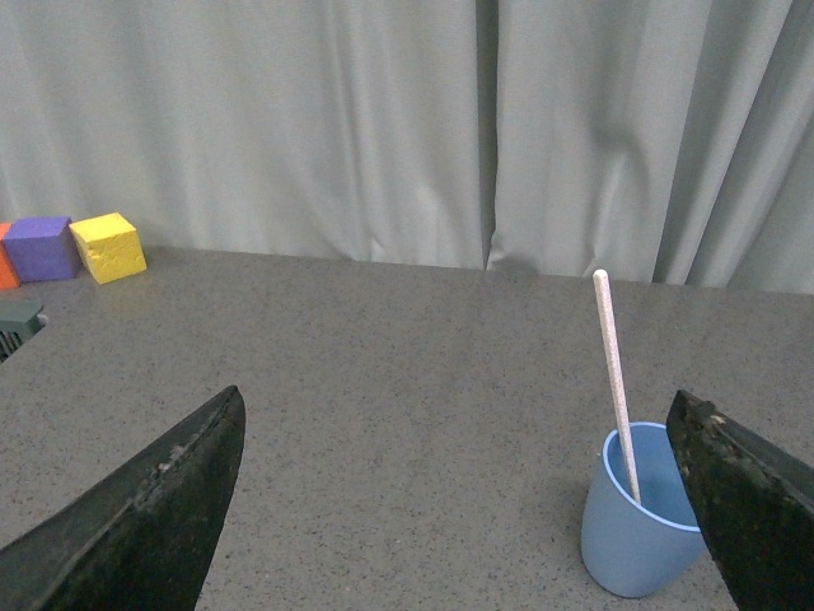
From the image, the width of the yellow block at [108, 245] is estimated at 6.9 cm.
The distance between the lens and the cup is 28.5 cm.
